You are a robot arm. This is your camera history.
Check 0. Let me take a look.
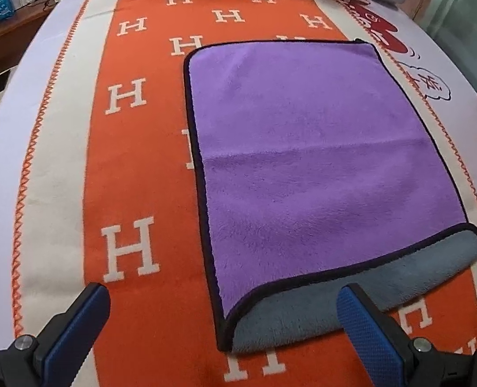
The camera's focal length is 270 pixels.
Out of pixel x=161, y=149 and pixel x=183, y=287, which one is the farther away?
pixel x=161, y=149
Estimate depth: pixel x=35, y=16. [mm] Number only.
1160
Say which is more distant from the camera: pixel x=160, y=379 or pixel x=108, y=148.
pixel x=108, y=148
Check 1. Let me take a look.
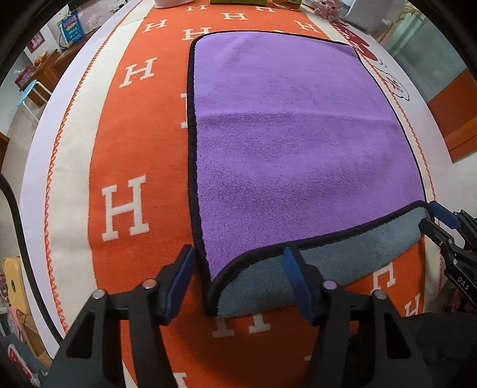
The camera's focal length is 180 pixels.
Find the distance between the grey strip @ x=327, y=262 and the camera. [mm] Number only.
121
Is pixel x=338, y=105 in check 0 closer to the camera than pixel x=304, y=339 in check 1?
no
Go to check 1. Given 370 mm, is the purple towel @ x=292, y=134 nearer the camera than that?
yes
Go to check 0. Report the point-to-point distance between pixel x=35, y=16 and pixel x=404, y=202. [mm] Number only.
2194
